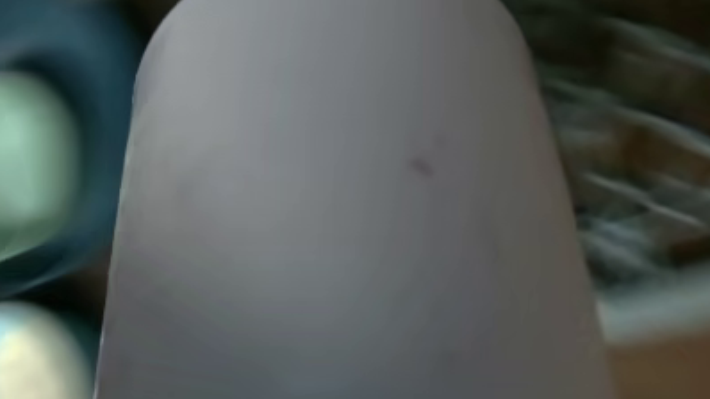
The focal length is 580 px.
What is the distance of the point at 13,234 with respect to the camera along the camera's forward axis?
38.7cm

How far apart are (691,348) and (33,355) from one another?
0.38 m

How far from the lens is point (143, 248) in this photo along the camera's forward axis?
0.246 ft

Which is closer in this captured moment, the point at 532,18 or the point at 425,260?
the point at 425,260

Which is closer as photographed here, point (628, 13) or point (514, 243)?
point (514, 243)

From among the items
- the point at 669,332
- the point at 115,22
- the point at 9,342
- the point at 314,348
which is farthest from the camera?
the point at 115,22

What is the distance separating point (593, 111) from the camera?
31.7 cm

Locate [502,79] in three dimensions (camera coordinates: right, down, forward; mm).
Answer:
(22, -18, 86)

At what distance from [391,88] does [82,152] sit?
0.36 meters

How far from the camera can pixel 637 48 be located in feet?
1.02

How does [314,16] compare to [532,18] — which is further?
[532,18]

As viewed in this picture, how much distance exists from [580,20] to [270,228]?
0.991ft

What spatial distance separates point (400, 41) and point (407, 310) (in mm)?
37

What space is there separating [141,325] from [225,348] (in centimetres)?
1.4

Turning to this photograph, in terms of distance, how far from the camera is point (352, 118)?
72mm

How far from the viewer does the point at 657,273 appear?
308 mm

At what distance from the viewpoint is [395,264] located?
0.06m

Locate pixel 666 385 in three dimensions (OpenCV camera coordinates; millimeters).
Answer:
(165, 99, 304)

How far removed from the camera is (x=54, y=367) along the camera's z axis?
350 mm

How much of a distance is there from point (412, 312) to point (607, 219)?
0.28 m

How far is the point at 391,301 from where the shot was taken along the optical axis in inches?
2.46

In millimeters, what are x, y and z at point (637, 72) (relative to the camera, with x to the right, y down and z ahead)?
(150, -68, 312)

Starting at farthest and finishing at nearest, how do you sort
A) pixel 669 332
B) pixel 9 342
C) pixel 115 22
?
1. pixel 115 22
2. pixel 9 342
3. pixel 669 332
